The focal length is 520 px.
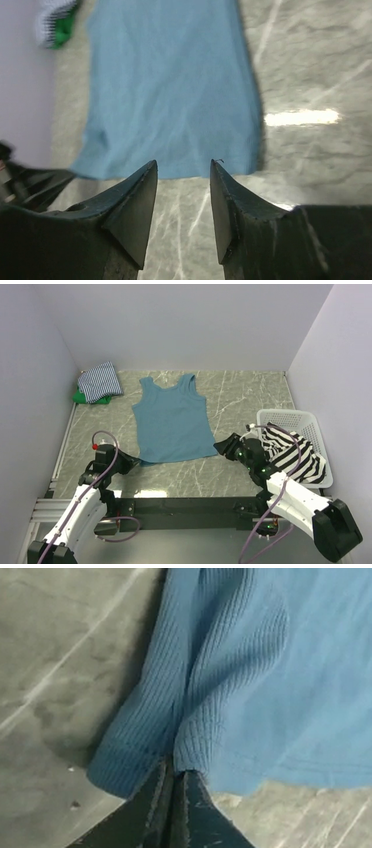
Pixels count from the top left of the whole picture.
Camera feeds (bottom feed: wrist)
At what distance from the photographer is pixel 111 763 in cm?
17.5

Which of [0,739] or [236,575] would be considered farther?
[236,575]

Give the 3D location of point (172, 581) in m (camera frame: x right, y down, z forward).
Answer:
(-0.004, -0.041, 0.169)

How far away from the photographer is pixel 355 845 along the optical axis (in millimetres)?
405

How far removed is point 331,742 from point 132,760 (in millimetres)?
160

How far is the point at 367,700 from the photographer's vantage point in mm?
311

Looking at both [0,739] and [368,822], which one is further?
[368,822]

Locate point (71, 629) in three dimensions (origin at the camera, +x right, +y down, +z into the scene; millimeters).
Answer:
(-33, -23, 151)

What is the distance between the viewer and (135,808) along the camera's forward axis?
10.4 centimetres

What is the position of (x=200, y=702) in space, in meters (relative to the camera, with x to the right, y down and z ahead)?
(0.005, -0.002, 0.185)

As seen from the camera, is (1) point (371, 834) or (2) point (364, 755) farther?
(1) point (371, 834)

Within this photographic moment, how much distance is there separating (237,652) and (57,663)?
0.07 meters

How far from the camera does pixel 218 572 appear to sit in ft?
0.58

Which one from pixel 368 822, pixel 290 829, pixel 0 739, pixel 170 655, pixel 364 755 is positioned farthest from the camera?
pixel 368 822

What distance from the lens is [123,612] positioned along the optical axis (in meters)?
0.16

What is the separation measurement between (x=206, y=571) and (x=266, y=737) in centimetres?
9.4

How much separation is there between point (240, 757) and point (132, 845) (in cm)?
15.0

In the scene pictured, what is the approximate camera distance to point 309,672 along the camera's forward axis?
0.831 ft

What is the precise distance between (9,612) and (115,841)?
0.08m

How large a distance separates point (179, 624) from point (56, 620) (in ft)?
0.14

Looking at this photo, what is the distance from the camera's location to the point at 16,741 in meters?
0.15

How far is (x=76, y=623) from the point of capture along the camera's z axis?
15.1 cm

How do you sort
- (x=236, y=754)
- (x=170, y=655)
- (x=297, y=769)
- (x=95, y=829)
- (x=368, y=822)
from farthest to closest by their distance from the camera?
(x=368, y=822)
(x=297, y=769)
(x=236, y=754)
(x=170, y=655)
(x=95, y=829)
